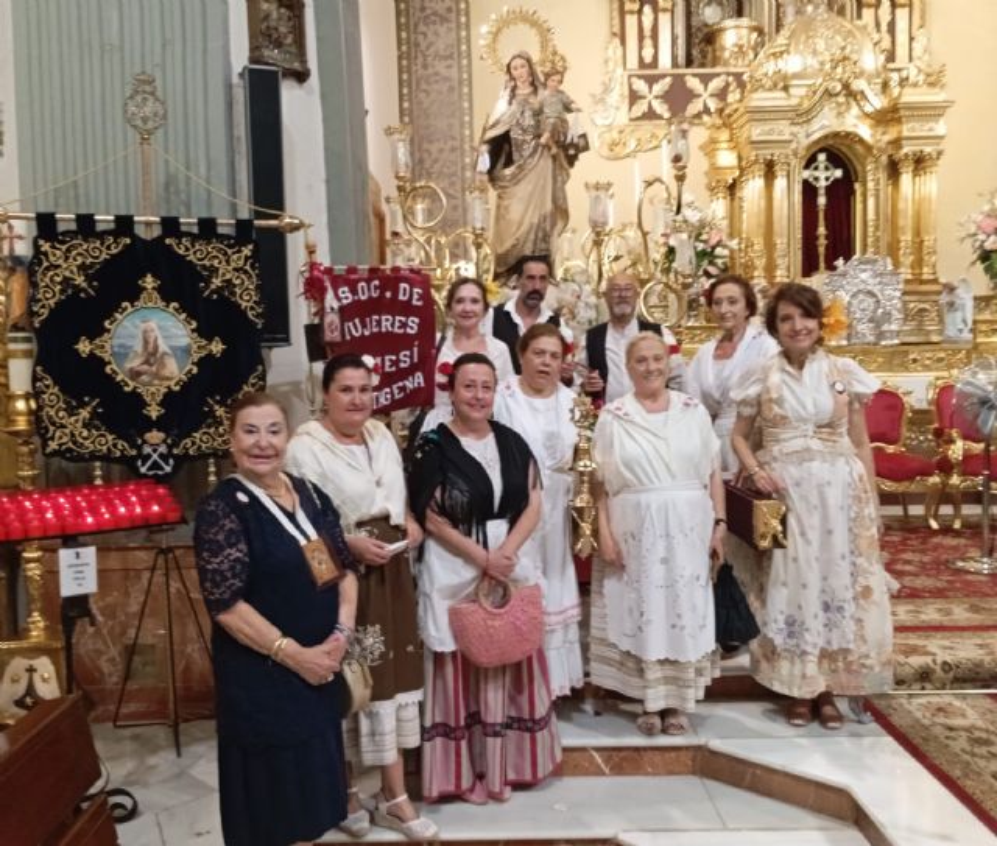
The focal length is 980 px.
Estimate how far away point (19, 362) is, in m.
3.793
